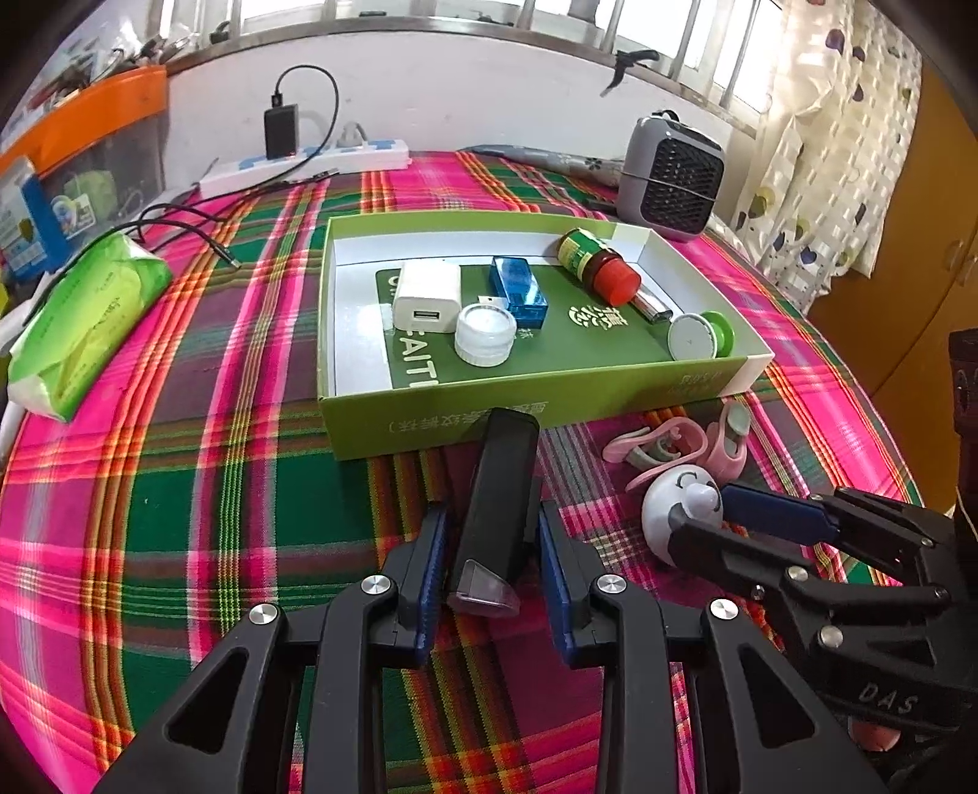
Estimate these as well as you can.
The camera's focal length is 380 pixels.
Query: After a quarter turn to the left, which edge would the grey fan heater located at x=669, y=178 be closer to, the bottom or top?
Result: top
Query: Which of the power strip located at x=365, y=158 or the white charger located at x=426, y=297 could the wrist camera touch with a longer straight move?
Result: the power strip
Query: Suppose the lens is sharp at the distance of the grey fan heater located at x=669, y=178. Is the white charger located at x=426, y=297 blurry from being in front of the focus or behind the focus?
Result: in front of the focus
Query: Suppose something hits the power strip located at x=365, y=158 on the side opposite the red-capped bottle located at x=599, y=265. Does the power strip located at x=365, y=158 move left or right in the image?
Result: right
